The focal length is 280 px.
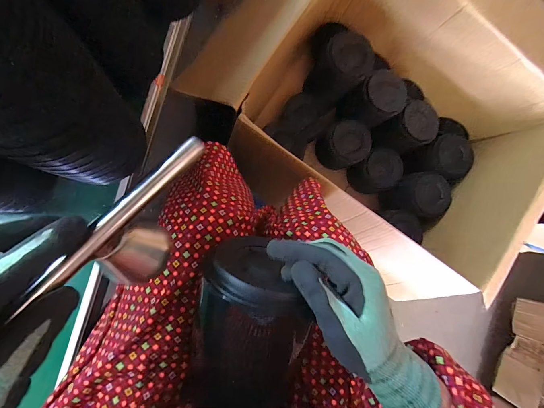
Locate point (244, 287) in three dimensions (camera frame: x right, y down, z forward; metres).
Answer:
(-0.024, 0.073, 0.245)

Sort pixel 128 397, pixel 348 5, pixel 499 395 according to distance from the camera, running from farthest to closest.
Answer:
pixel 499 395 → pixel 348 5 → pixel 128 397

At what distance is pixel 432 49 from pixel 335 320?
2.529ft

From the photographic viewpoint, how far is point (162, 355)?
31.5 cm

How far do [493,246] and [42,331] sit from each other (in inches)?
30.37

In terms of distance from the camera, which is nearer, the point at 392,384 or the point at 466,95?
the point at 392,384

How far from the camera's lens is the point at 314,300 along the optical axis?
0.234m

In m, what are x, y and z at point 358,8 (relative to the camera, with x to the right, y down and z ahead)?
(0.217, -0.492, 0.706)

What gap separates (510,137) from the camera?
681 millimetres

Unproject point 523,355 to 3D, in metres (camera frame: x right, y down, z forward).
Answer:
(1.075, 0.649, 1.199)

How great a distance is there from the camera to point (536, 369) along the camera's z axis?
113.6cm

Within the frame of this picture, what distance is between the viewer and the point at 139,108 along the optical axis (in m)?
0.404

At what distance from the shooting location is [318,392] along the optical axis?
0.331 metres

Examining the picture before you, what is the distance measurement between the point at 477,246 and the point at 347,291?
602 millimetres

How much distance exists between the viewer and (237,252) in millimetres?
299

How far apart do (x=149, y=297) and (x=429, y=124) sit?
80.2 cm

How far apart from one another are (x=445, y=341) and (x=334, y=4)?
149.3 cm

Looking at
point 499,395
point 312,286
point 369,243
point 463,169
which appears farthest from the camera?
point 499,395

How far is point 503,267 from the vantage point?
2.442 ft

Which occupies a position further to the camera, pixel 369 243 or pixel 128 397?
pixel 369 243

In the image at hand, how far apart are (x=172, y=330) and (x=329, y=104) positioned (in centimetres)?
67.8

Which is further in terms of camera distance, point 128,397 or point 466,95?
point 466,95

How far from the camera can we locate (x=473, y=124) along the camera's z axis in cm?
76.2
